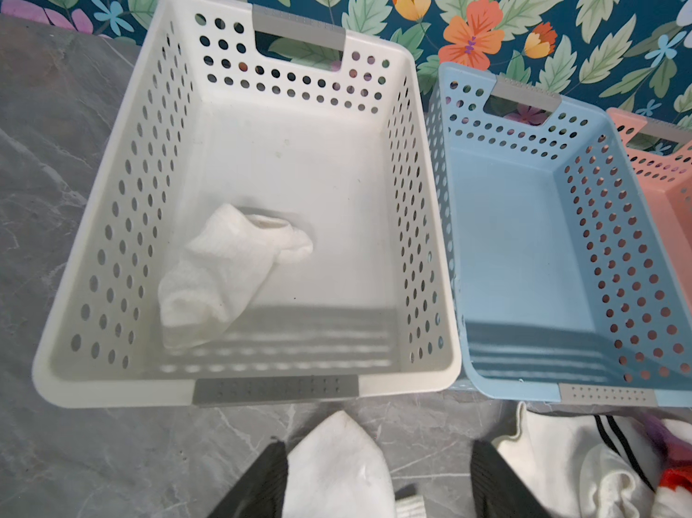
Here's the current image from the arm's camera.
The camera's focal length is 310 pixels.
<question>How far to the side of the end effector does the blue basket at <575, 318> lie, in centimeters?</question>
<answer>right 20.1 centimeters</answer>
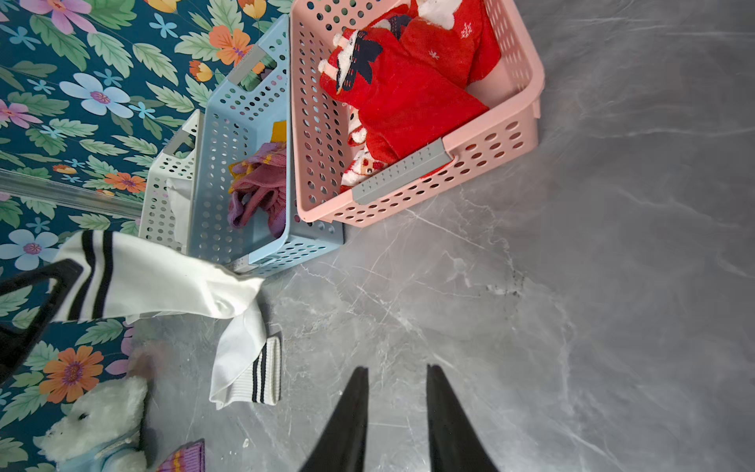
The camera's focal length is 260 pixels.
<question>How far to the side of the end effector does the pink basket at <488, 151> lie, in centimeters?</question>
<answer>right 7.6 centimeters</answer>
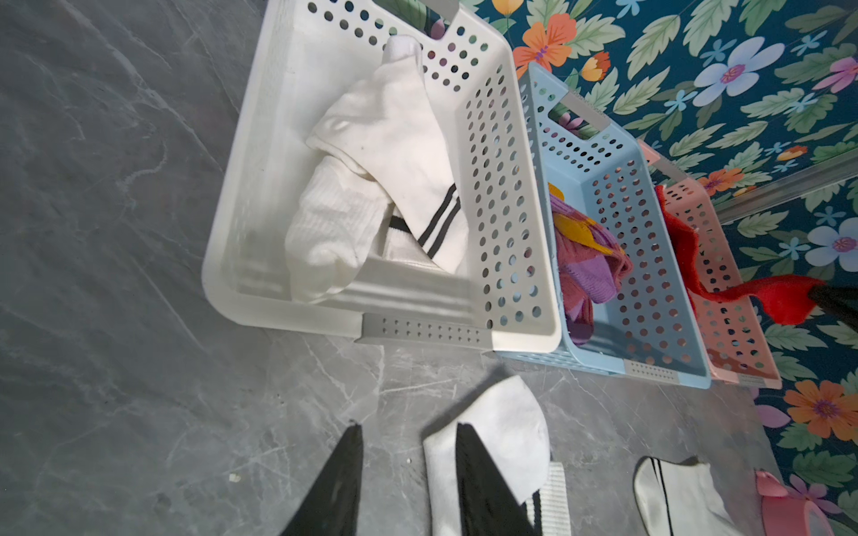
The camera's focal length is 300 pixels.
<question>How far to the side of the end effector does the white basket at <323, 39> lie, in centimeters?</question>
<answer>left 8.7 centimeters</answer>
